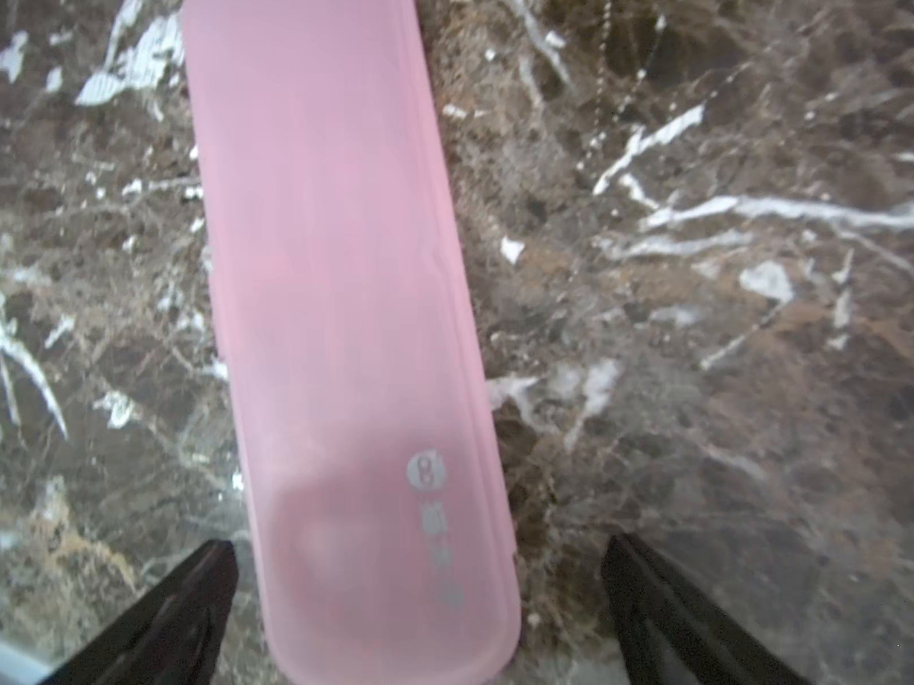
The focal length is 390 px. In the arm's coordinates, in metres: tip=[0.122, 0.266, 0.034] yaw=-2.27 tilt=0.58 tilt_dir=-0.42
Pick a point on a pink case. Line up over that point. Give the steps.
Pink case: at (285, 167)
Where the gripper would land: (424, 537)
Gap right in the picture ≈ -0.046 m
Gap up in the picture ≈ 0.108 m
Picture right, in the arm's axes = (cos(yaw), sin(yaw)) = (cos(-2.27), sin(-2.27)) = (-0.644, -0.765)
Picture up, in the arm's axes = (-sin(yaw), cos(yaw)) = (0.765, -0.644)
Move = gap right * picture right + gap up * picture up = -0.046 * (-0.644, -0.765) + 0.108 * (0.765, -0.644) = (0.112, -0.034) m
New position = tip + move = (0.122, 0.266) + (0.112, -0.034) = (0.234, 0.232) m
Length of the move = sqrt(0.112^2 + (-0.034)^2) = 0.117 m
Lined up before moving (within 0.02 m)? 0.117 >= 0.02, so no
